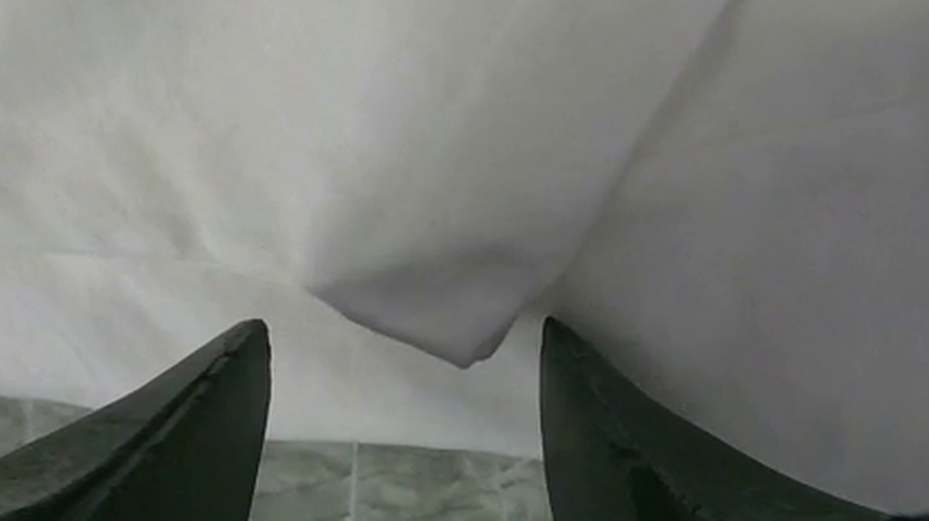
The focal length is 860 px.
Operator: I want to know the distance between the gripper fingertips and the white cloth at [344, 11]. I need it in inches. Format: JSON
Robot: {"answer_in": 2}
